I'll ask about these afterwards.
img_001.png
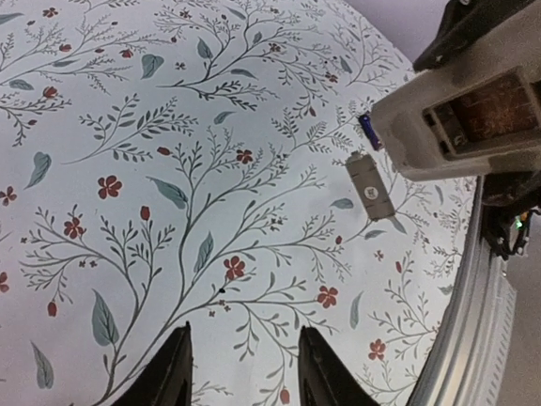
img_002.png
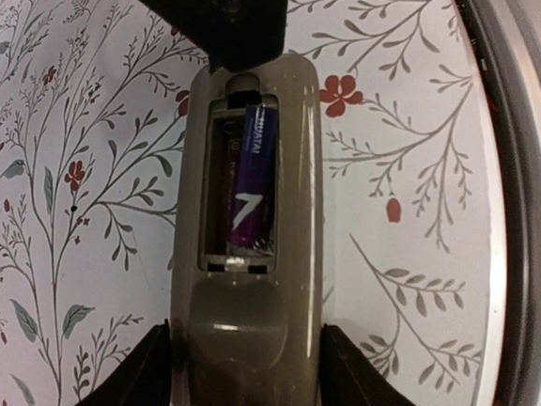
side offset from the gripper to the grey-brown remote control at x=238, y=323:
0.1 inches left.
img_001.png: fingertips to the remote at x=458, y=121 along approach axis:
1.7 inches.
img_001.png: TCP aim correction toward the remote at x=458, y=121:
3.3 inches right, then 2.4 inches up.
